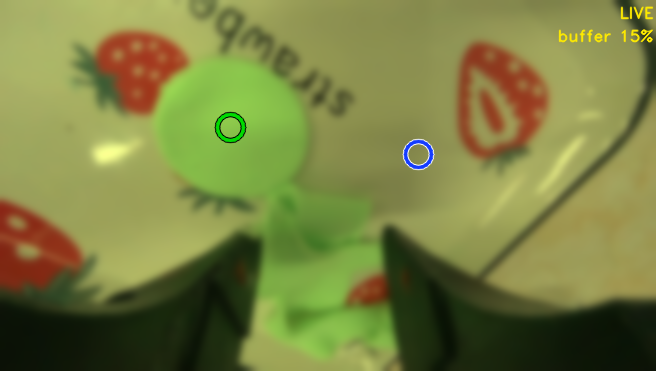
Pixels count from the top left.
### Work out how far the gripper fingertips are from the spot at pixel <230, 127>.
0.060 metres

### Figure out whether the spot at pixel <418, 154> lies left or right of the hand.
Right

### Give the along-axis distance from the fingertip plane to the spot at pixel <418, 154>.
0.041 metres

